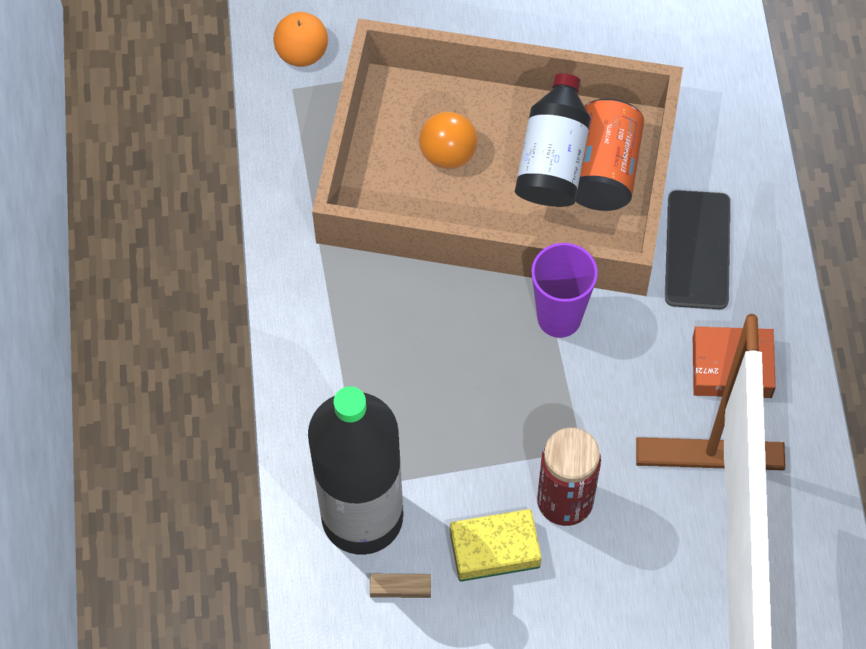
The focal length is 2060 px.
The image puts the spot at (x=525, y=72) at a depth of 2.41 m.
From where the picture was taken, the sponge at (x=495, y=545) is about 2.16 m away.
Between the spot at (x=213, y=610) and the phone at (x=698, y=249), the lens is nearest to the phone at (x=698, y=249).
The bottle at (x=554, y=146) is at a depth of 2.27 m.
Looking through the camera, the spot at (x=483, y=236) is about 2.27 m away.
Comparing the spot at (x=141, y=510) with the spot at (x=523, y=62), the object at greater depth is the spot at (x=141, y=510).
The phone at (x=698, y=249) lies at a distance from the spot at (x=689, y=374) of about 0.15 m.
From the lens, the spot at (x=715, y=426) is about 2.15 m away.
